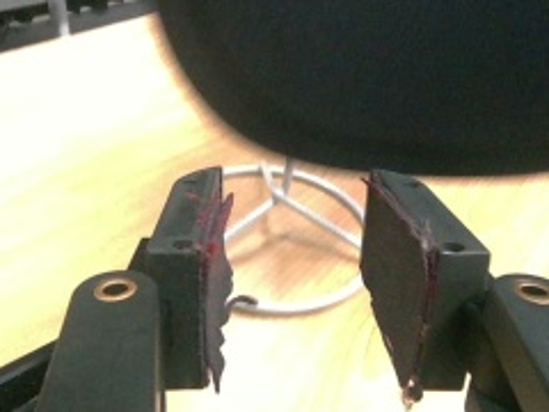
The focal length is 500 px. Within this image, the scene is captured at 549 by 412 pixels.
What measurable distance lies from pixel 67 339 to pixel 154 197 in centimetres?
28.3

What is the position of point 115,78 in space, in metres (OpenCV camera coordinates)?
(-0.156, -0.124, 0.476)

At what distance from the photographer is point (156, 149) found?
38.5 cm

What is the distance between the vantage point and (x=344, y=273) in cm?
29.9

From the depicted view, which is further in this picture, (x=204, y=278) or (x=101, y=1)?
(x=101, y=1)

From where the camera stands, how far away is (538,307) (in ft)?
0.23

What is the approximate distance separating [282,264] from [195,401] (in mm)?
101

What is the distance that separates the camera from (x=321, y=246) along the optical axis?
1.039ft

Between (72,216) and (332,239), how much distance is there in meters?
0.17

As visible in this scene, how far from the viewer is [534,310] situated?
0.07m

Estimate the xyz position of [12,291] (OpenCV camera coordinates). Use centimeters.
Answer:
(-14.0, 4.6, 26.0)

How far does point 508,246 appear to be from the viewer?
0.34 meters

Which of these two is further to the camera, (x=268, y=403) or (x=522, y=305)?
(x=268, y=403)

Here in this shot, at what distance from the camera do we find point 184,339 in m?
0.08

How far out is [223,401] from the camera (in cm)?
22.6

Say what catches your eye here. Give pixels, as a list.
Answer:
- black cap (454, 24)

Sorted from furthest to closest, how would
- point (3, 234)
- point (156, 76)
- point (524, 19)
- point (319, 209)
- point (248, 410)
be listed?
point (156, 76) > point (319, 209) > point (3, 234) > point (248, 410) > point (524, 19)

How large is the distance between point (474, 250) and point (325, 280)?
0.719ft
